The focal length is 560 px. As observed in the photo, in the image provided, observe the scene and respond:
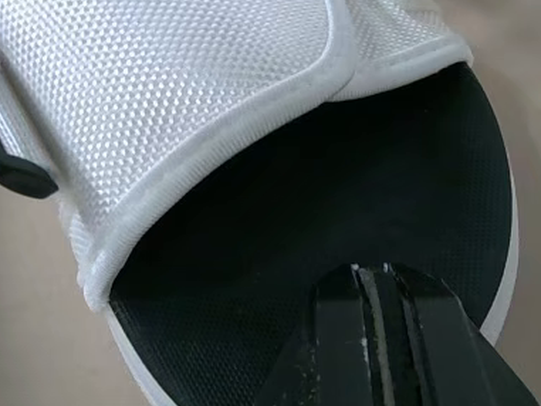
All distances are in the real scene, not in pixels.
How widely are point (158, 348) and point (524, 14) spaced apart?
163 millimetres

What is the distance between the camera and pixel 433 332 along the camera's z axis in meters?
0.066

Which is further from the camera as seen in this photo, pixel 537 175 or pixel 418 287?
pixel 537 175

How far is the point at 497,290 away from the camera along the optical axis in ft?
0.338

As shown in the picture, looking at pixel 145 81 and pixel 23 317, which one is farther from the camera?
pixel 23 317

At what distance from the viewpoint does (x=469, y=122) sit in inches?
4.91

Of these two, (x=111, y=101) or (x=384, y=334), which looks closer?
(x=384, y=334)

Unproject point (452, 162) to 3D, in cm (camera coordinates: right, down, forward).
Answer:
(3.9, -0.9, 11.8)

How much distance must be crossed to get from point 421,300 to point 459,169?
5.4 cm

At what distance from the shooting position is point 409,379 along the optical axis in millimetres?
61

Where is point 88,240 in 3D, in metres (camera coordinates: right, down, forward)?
(-0.030, 0.006, 0.096)

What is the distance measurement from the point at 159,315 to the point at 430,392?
0.175ft

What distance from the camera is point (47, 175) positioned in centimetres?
9.6

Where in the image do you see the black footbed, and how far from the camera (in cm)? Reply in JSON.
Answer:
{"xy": [296, 243], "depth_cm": 10.5}

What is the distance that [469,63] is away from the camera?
0.437ft

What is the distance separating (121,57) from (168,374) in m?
0.053

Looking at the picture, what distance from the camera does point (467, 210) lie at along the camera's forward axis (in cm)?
11.2

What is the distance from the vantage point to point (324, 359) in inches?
2.53
